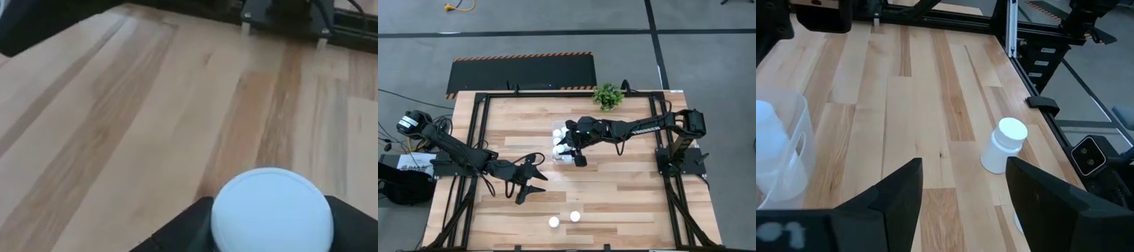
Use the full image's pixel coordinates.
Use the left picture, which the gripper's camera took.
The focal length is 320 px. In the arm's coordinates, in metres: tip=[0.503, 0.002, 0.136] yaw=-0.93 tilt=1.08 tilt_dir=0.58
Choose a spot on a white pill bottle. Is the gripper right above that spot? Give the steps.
White pill bottle: pixel (271, 226)
Spot straight below the gripper: (267, 208)
Offset right in the image ≈ -0.003 m
Offset up in the image ≈ -0.014 m
Image right, in the arm's axes = (cos(yaw), sin(yaw)) = (cos(-0.93), sin(-0.93)) = (0.598, -0.802)
Image up, in the arm's axes = (-sin(yaw), cos(yaw)) = (0.802, 0.598)
Move = offset right · image right + offset up · image up = -0.003 · (0.598, -0.802) + (-0.014) · (0.802, 0.598) = (-0.013, -0.006) m
Goal = tip + move = (0.503, 0.002) + (-0.013, -0.006) = (0.490, -0.004) m
Length of the move = √((-0.013)² + (-0.006)²) = 0.014 m
Lined up (within 0.02 m)? 0.014 < 0.02, so yes
